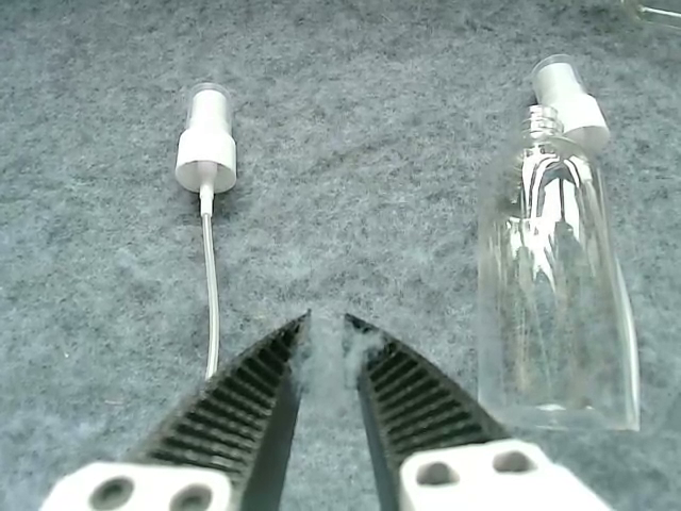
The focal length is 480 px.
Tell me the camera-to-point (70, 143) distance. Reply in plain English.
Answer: It's about 21.7 cm away.
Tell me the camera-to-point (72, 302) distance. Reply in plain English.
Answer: It's about 18.3 cm away.
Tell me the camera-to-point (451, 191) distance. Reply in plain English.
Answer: It's about 19.7 cm away.
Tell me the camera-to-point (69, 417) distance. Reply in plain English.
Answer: It's about 16.5 cm away.
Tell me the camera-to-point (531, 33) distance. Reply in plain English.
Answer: It's about 23.1 cm away.
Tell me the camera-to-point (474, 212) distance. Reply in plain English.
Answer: It's about 19.2 cm away.
